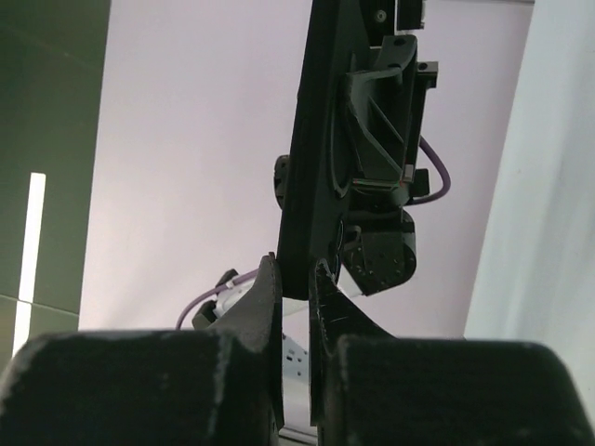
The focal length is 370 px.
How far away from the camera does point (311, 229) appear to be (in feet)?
0.477

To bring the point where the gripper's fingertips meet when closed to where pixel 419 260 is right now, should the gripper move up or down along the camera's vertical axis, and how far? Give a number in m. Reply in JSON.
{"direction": "down", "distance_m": 0.059}

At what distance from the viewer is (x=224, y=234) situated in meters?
0.851

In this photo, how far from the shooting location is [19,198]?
180.7 cm

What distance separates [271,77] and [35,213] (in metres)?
1.626

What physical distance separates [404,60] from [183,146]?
71.8 cm

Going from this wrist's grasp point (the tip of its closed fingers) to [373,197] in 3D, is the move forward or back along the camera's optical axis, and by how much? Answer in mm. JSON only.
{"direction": "forward", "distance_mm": 160}

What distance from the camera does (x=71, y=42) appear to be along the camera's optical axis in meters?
1.643

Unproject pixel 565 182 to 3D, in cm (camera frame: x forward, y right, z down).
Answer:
(43.9, 32.2, -5.3)

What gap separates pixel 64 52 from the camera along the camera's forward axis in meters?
1.665

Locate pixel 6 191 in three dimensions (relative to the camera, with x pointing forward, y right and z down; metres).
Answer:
(1.822, -1.500, -0.172)

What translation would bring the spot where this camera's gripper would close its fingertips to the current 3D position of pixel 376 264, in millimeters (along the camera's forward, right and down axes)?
(183, 69, 18)

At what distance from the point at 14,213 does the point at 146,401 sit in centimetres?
230.9

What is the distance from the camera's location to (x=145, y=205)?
0.878 metres

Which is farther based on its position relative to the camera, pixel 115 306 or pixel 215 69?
pixel 115 306

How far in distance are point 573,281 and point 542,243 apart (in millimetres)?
92

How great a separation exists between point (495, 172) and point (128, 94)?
842mm

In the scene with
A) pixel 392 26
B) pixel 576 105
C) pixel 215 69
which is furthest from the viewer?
pixel 215 69

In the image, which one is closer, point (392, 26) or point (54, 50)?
point (392, 26)

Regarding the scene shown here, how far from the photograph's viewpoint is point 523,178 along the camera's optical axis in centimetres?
56.9

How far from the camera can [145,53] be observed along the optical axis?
0.842 metres

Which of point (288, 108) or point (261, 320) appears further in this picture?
point (288, 108)

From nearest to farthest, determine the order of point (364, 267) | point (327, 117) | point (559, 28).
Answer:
point (327, 117), point (364, 267), point (559, 28)

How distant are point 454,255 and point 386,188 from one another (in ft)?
2.010

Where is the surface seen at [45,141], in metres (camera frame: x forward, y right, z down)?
(1.738, -1.242, -0.406)

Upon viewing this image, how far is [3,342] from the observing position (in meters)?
1.952

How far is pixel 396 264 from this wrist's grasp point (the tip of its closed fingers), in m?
0.200
